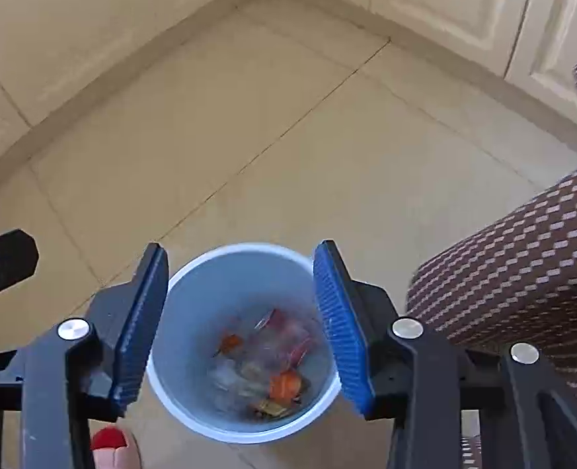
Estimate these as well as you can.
Could you check which is nearer to the camera, the pale blue bin seen at x=186, y=410 or the trash seen at x=265, y=364?
the pale blue bin
Camera distance of the spot at pixel x=248, y=202? Round it. Don't use digits.
eighty-three centimetres
the depth at the spot at pixel x=232, y=405? Round it. Don't use digits.
fifty-nine centimetres
Tell me the distance from the viewpoint to the spot at pixel x=507, y=31. Round it. Don't use digits.
seventy centimetres
Work out how far the spot at pixel x=205, y=90 is from the camera's viewpoint. Round it. Don't use digits.
ninety-nine centimetres
Let me know the depth of the spot at pixel x=415, y=376. Round it. Don't use digits.
seven centimetres
The spot at pixel x=548, y=325 and the spot at pixel x=570, y=164: which is further from the camera?
the spot at pixel x=570, y=164
